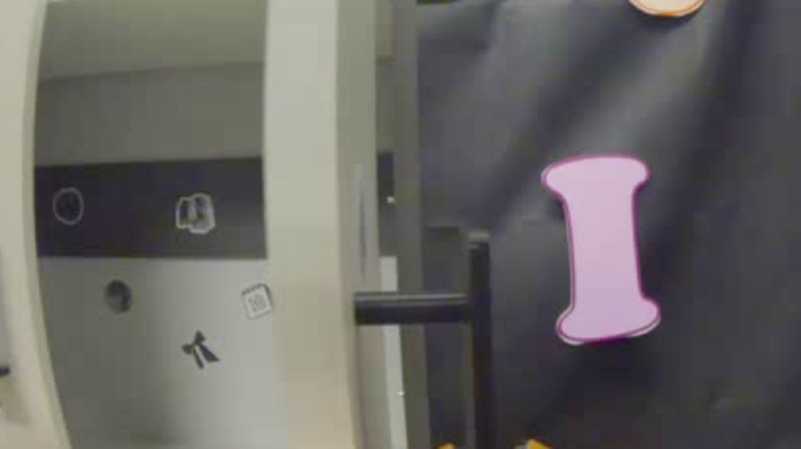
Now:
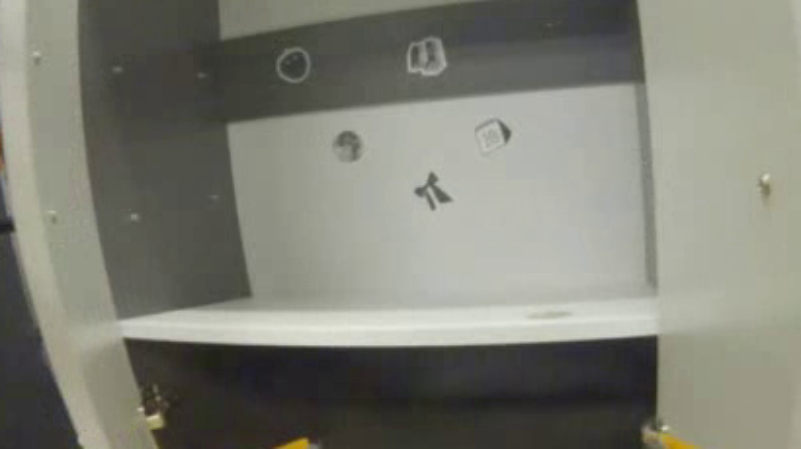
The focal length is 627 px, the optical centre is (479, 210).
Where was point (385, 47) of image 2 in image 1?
[157, 198]
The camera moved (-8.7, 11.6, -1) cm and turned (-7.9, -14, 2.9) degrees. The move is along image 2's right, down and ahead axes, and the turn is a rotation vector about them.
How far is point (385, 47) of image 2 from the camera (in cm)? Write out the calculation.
Match in image 1: (157, 198)
Lens distortion: too large to triangulate
Depth ≈ 66.2 cm
